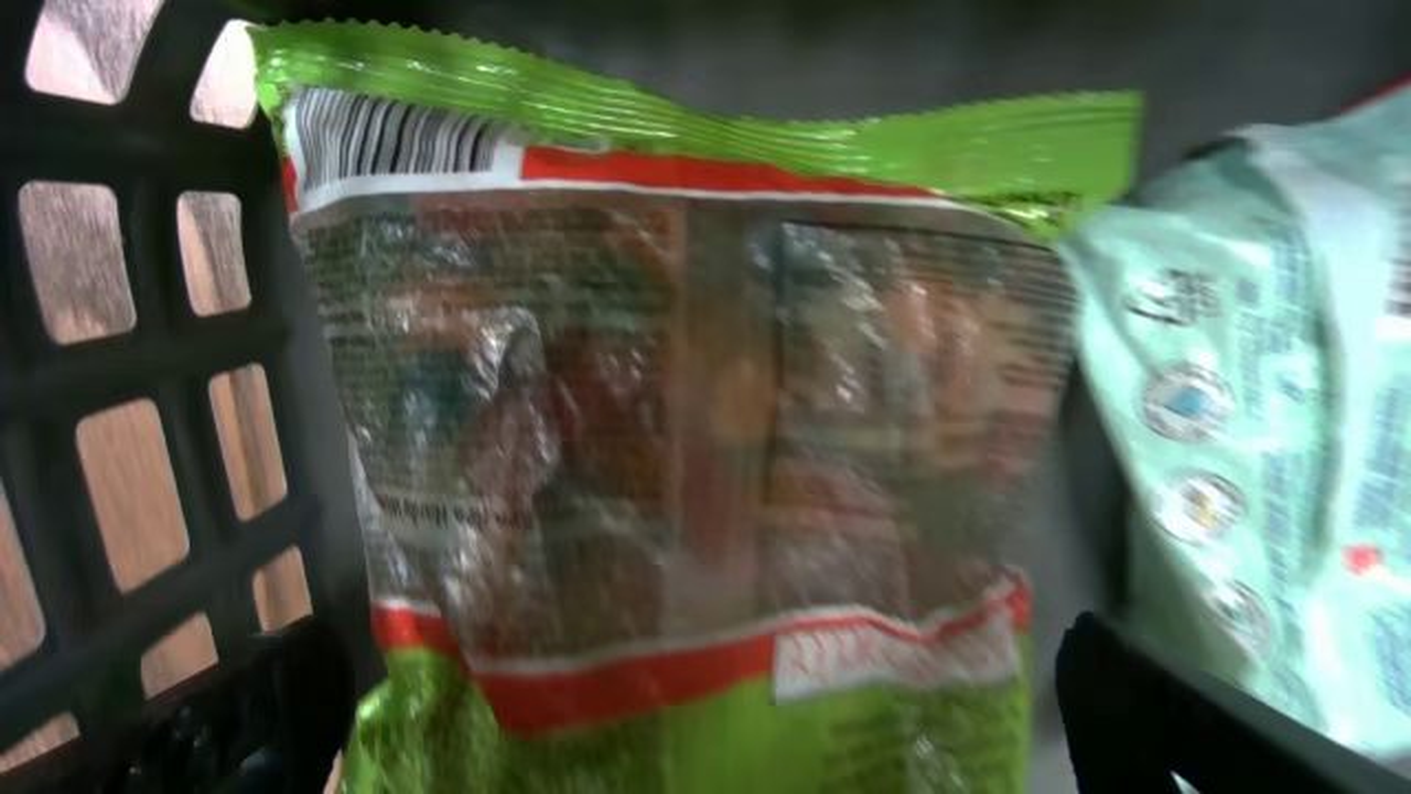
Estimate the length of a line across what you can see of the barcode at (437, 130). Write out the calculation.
Real size ≈ 3.2 cm
Endpoints: (297, 140), (513, 126)
Size in pixels = √((513 - 297)² + (140 - 126)²) = 216 px
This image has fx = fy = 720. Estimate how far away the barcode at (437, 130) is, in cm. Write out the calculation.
Depth = focal length · real size / size in pixels = 720 · 3.2 / 216 = 10.7 cm
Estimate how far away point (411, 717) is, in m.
0.106
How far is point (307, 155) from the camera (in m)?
0.106
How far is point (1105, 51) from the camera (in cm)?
12.9
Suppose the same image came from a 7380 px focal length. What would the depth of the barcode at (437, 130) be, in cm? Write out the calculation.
Depth = focal length · real size / size in pixels = 7380 · 3.2 / 216 = 109.3 cm
